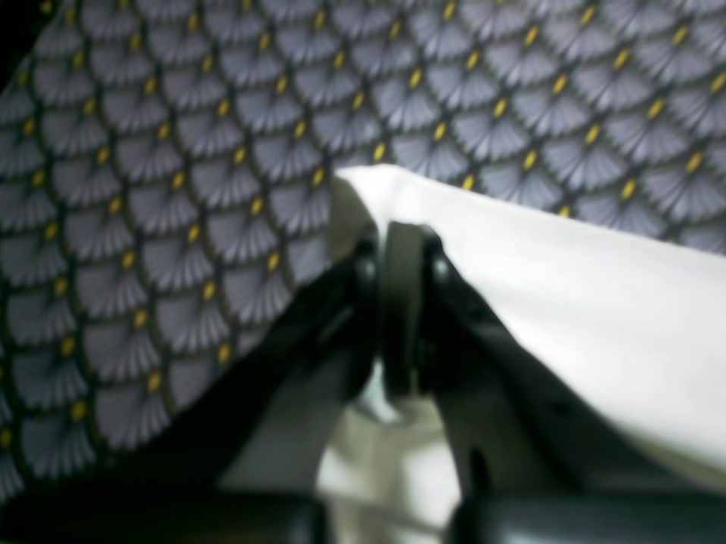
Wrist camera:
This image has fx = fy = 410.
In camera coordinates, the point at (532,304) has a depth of 14 centimetres.
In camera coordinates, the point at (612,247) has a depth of 14 centimetres.
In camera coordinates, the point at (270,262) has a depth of 16 centimetres.
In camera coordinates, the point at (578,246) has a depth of 14 centimetres.
